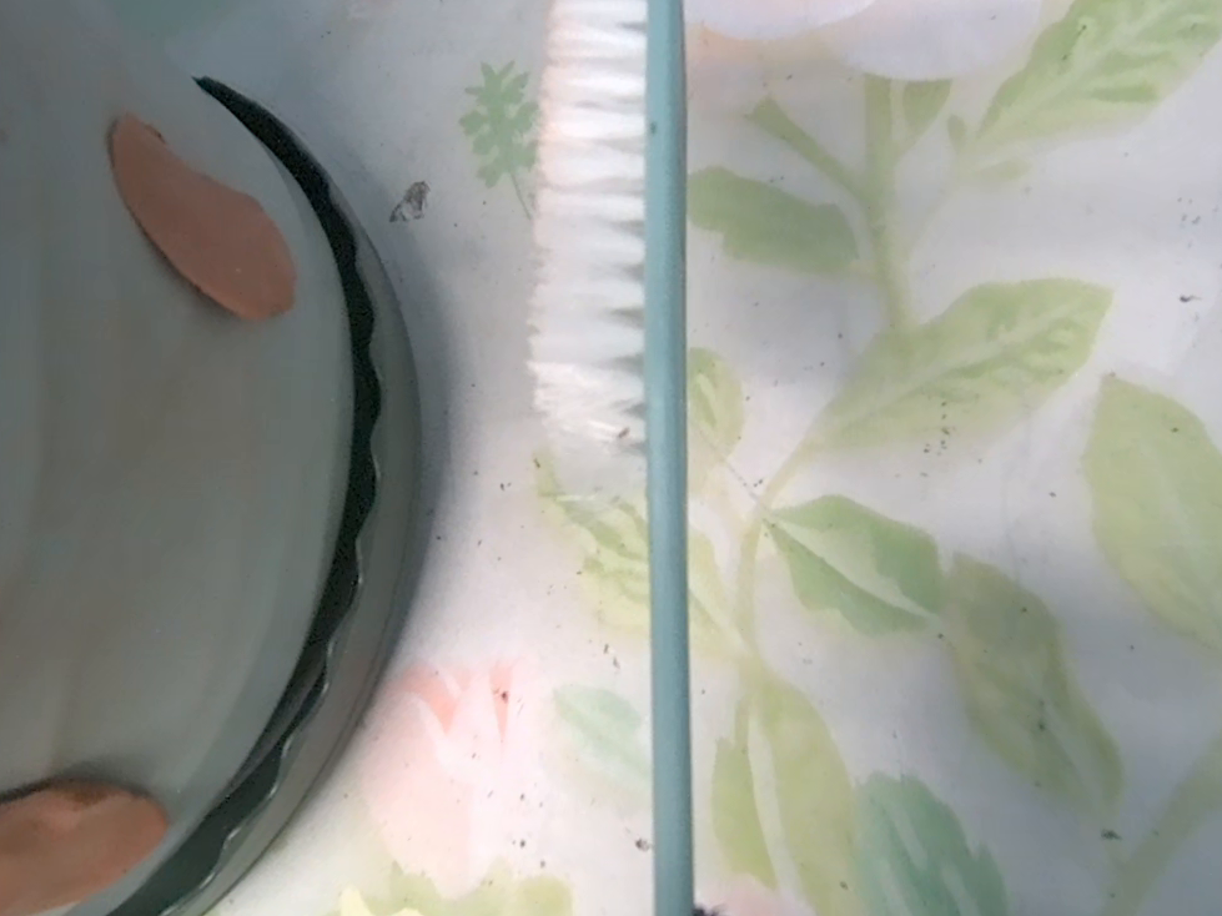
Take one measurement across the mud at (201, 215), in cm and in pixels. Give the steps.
True span ≈ 1.7 cm
Opposite edges: (167, 265), (224, 183)
Span in pixels = √((224 - 167)² + (265 - 183)²) = 100 px
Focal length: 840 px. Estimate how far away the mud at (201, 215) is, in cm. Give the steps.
Distance from the camera = focal length × true span / span in pixels = 840 × 1.7 / 100 = 14.3 cm
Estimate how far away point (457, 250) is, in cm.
21.4
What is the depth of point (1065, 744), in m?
0.15
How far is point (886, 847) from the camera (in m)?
0.15
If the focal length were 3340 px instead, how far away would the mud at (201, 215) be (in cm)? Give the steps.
Distance from the camera = focal length × true span / span in pixels = 3340 × 1.7 / 100 = 56.8 cm
